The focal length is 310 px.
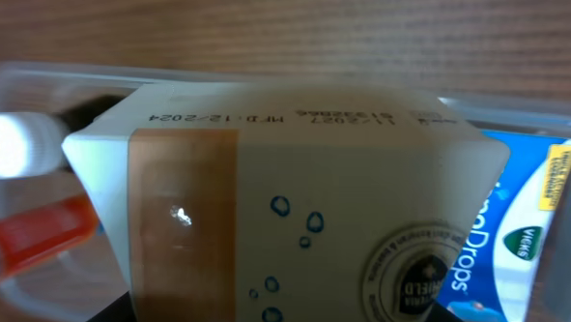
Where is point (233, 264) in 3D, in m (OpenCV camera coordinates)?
(-0.009, 0.018, 0.055)

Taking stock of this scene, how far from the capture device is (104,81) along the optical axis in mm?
246

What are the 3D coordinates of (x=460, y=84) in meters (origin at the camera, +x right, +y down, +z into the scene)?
(0.109, -0.048, 0.199)

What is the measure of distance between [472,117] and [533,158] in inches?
1.79

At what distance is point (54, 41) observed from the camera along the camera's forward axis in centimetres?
25.0

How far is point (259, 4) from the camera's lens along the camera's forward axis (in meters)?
0.215

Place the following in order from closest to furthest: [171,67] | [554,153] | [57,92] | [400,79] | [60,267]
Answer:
[554,153] → [400,79] → [171,67] → [57,92] → [60,267]

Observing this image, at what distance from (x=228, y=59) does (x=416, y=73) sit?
0.421 feet

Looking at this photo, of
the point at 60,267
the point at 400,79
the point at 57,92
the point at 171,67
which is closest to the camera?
the point at 400,79

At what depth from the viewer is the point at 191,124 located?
0.178 ft

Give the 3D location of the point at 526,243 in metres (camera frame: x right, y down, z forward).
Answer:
(0.130, 0.044, 0.172)

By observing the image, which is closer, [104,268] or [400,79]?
[400,79]

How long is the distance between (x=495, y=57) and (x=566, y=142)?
6.4cm

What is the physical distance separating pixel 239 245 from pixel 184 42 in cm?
21.4

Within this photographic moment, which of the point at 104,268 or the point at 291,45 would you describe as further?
the point at 104,268

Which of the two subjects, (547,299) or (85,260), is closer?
(547,299)

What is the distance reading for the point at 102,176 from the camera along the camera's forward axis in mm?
52

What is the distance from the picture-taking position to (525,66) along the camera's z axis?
0.627 feet

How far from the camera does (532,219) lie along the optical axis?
17.0 cm

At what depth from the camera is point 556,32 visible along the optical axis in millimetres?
186

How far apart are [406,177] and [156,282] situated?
0.048 m

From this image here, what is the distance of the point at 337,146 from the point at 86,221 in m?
0.180

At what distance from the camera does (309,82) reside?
216 mm
